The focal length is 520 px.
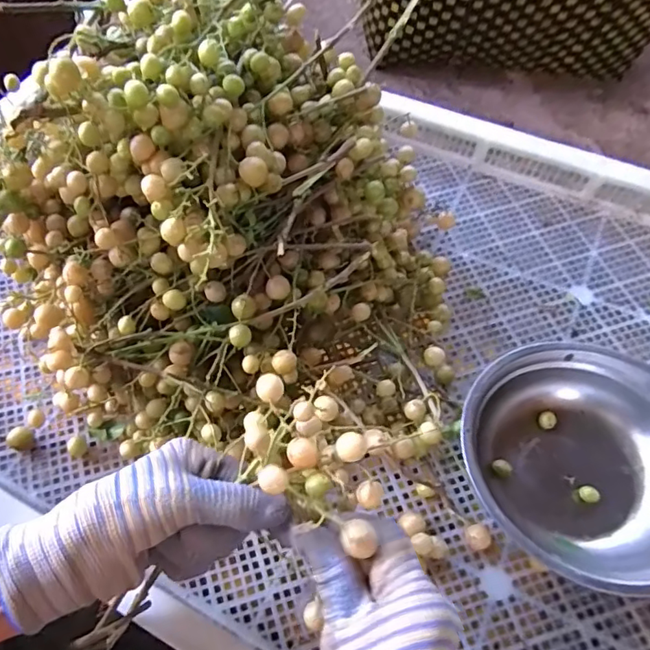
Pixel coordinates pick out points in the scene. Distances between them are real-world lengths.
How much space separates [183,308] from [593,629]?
378mm

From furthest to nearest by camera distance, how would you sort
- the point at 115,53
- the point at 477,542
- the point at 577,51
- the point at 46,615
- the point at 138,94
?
the point at 577,51 > the point at 477,542 > the point at 115,53 > the point at 138,94 > the point at 46,615

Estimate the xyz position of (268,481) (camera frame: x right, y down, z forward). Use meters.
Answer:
(-0.032, 0.083, 0.268)

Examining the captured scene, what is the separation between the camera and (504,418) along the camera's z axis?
0.461 meters

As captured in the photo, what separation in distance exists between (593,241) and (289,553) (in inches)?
17.41

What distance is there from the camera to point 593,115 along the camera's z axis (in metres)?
1.238

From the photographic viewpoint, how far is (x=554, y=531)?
42.0 cm

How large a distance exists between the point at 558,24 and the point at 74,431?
1193 mm

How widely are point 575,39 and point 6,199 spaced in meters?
1.218

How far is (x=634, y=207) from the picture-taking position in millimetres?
599

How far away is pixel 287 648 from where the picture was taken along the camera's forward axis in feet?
1.163

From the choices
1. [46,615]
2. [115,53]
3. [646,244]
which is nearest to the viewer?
[46,615]

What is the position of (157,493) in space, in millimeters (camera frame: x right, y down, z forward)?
(-91, 90, 260)

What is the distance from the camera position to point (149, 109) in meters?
0.311

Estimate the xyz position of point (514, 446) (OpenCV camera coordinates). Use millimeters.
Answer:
(153, 103, 457)

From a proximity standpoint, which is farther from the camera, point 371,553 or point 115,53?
point 115,53

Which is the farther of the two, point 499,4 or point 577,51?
point 577,51

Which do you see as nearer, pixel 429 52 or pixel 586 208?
pixel 586 208

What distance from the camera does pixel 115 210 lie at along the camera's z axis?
1.325 feet

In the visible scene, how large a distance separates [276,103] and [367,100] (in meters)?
0.084

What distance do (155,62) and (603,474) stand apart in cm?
45.3

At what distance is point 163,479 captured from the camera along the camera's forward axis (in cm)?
26.9

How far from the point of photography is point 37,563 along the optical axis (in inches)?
9.38
